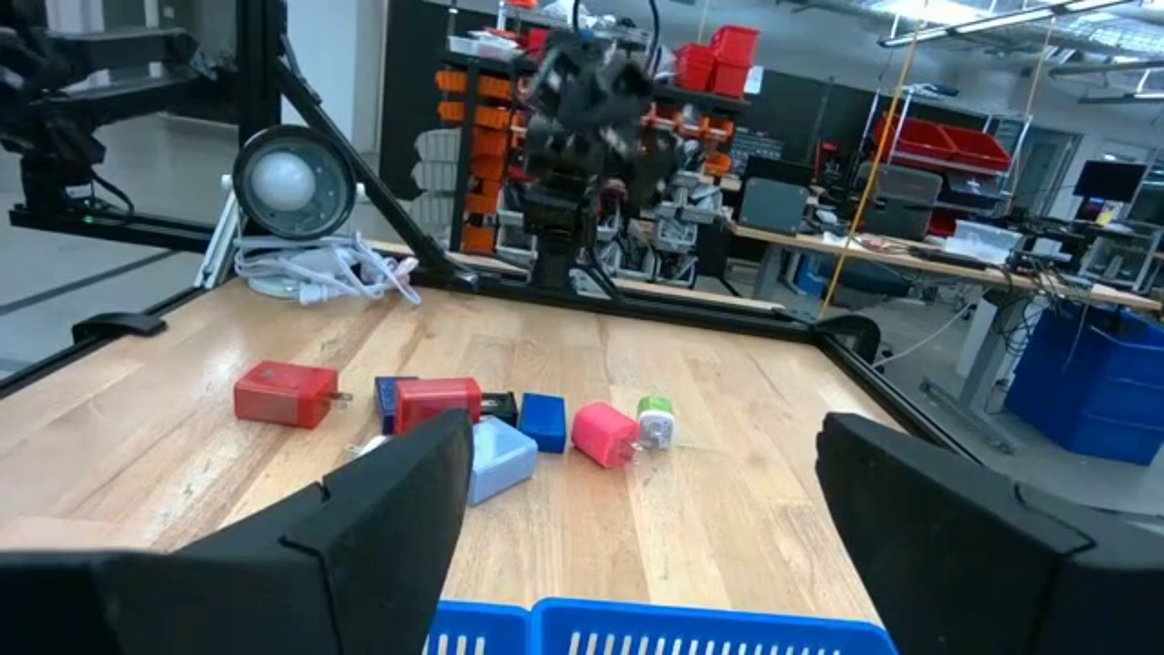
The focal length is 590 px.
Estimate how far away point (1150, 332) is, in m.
2.549
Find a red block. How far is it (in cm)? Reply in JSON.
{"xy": [426, 397], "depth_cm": 39.6}
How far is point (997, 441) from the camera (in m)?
2.578
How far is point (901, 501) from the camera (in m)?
0.080
